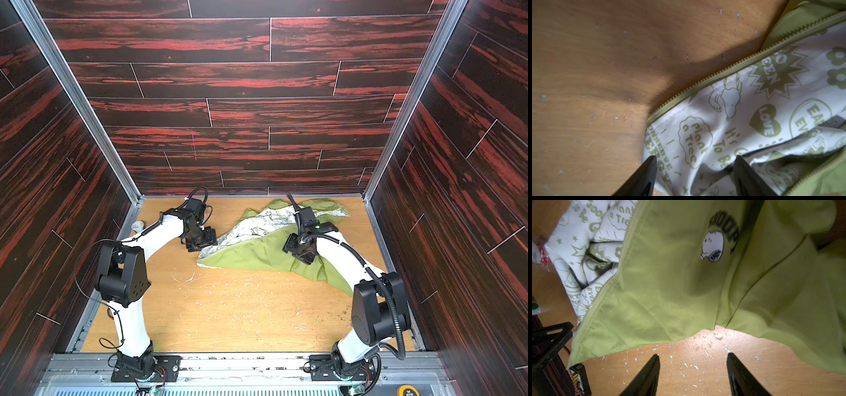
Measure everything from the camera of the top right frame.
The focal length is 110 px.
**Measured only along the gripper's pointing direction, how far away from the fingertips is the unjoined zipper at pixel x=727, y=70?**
2.7 in

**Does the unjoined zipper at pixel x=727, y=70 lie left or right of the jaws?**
right

